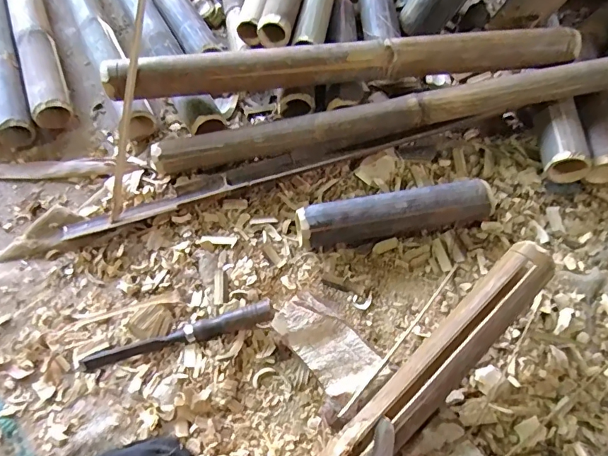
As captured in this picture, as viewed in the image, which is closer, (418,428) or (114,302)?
(418,428)

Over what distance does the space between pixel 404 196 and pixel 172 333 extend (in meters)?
0.34

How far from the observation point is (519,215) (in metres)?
0.63

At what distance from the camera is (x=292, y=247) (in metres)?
0.61

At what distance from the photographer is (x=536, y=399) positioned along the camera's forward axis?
0.53m

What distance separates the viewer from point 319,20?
0.68 meters

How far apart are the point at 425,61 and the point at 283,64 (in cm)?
19.9

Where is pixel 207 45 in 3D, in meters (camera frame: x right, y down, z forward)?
(-0.151, -0.285, 0.700)

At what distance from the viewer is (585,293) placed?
22.74 inches

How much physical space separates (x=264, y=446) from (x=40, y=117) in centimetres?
56.3

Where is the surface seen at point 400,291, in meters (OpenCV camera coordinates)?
(0.127, 0.084, 0.591)

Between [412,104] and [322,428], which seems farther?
[412,104]

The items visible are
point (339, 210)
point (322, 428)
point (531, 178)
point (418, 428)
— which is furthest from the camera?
point (531, 178)

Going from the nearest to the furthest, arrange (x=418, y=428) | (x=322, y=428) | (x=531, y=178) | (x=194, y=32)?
(x=418, y=428), (x=322, y=428), (x=531, y=178), (x=194, y=32)

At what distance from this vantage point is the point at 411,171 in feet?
2.16

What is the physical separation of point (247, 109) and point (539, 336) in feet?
1.71

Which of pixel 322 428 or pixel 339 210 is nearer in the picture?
pixel 322 428

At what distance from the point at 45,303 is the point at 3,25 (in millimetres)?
493

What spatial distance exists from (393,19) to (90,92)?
510 millimetres

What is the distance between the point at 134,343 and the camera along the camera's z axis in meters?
0.55

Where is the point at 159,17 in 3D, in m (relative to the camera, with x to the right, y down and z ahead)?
(-0.249, -0.362, 0.769)

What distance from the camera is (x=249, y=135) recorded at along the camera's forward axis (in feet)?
2.08

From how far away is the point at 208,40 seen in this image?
724 mm
